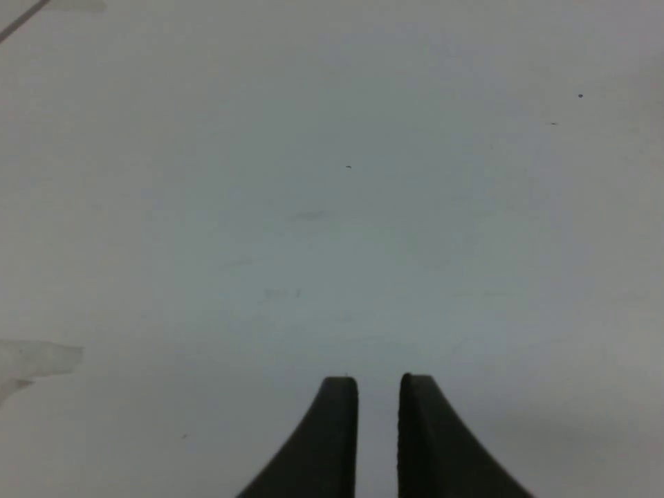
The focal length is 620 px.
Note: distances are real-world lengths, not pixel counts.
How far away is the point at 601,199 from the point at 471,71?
15.4 cm

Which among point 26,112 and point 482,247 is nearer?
point 482,247

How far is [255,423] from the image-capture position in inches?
9.36

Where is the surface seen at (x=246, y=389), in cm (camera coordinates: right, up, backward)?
(-3.4, -5.6, -24.9)

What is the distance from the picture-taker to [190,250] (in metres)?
0.31

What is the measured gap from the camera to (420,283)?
0.29m

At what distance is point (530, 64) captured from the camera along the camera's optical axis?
463 millimetres

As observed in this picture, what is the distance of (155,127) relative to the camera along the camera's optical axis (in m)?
0.38

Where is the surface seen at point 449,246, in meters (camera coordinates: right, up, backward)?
(0.059, 0.001, -0.314)

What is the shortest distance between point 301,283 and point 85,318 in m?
0.10

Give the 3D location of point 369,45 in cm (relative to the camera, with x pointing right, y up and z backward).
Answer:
(2.9, 15.4, -47.5)

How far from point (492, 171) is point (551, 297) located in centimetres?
10.0

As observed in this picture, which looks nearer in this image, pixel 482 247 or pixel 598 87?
pixel 482 247

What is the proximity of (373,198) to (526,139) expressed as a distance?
11.8 centimetres

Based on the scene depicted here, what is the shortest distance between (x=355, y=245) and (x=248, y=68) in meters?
0.19

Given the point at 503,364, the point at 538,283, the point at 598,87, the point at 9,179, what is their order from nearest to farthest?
the point at 503,364
the point at 538,283
the point at 9,179
the point at 598,87

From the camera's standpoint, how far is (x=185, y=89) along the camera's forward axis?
417mm

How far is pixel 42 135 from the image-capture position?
0.37 m

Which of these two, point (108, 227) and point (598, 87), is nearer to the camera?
point (108, 227)

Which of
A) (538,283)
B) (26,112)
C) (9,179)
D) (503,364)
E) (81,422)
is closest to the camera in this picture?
(81,422)

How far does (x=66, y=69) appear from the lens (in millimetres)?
430

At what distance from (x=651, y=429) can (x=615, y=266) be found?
93 millimetres

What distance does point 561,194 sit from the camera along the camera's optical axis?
0.35 meters
